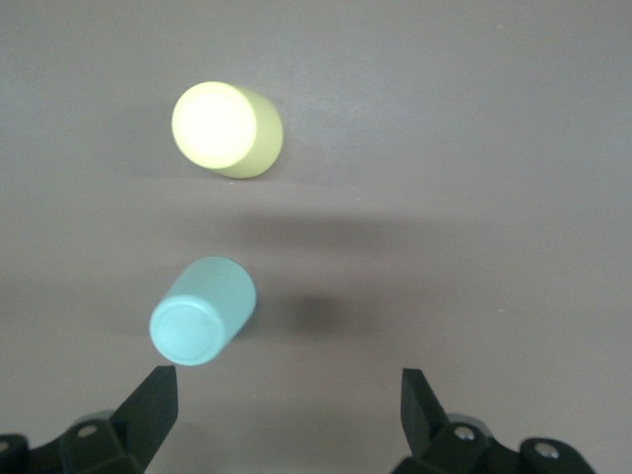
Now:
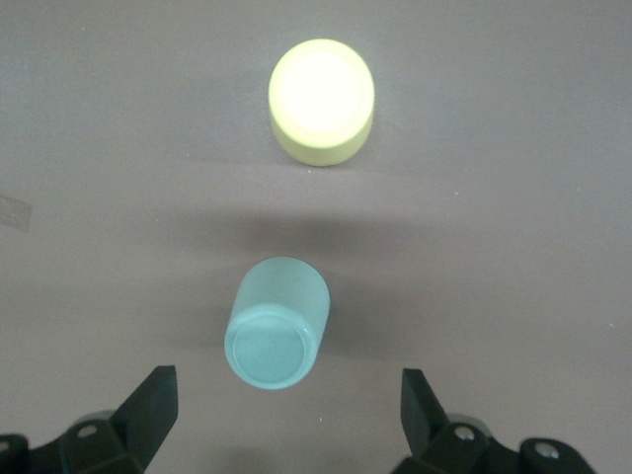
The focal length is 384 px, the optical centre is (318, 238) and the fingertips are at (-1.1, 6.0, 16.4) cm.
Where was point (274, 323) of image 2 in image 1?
[187, 311]
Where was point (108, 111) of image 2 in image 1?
[59, 135]
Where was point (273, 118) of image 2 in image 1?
[178, 145]
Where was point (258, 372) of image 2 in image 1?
[177, 352]
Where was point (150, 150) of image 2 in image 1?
[96, 167]
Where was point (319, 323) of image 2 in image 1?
[237, 312]
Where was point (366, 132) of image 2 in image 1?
[272, 151]
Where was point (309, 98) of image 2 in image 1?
[203, 129]
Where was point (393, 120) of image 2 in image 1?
[301, 138]
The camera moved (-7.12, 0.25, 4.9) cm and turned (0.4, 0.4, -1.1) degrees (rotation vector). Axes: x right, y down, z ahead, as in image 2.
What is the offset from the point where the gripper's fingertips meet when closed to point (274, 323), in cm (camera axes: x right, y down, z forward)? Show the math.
Same point in image 1: (187, 311)
Lens distortion: small
With the camera's turn undone = (187, 311) rotated by (-0.4, -0.4, 1.1) degrees = (182, 311)
Shift in x = 182 - 274 = -92 px
Pixels from centre = 182 - 318 = -136 px
Depth = (focal length · move right - pixels from centre · move ahead) / shift = (384 · (-7.12) - (-136) · 4.9) / (-92) = (-2734.08 - (-666.4)) / (-92) = -2067.68 / (-92) = 22.5 cm
Right of the camera = (x - centre x) · depth / focal length = (274 - 318) · 22.5 / 384 = -2.6 cm
Down from the camera = (y - centre y) · depth / focal length = (323 - 238) · 22.5 / 384 = 5.0 cm
From the fingertips = (right, down, depth) - fingertips = (-2.6, 5.0, 22.5) - (-1.1, 6.0, 16.4) = (-1.5, -1.0, 6.1) cm
Would the fingertips close on that exact spot? no
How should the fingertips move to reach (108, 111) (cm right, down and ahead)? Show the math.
Same point in image 1: (59, 135)
Lens distortion: small
With the camera's turn undone = (59, 135) rotated by (-0.4, -0.4, 1.1) degrees = (58, 132)
Shift in x = 58 - 108 = -50 px
Pixels from centre = 58 - 318 = -260 px
Depth = (focal length · move right - pixels from centre · move ahead) / shift = (384 · (-7.12) - (-260) · 4.9) / (-50) = (-2734.08 - (-1274)) / (-50) = -1460.08 / (-50) = 29.2 cm
Right of the camera ≈ -16.2 cm
Down from the camera ≈ -9.8 cm
From the fingertips = (right, down, depth) - fingertips = (-16.2, -9.8, 29.2) - (-1.1, 6.0, 16.4) = (-15.1, -15.8, 12.8) cm
Would the fingertips close on that exact spot? no
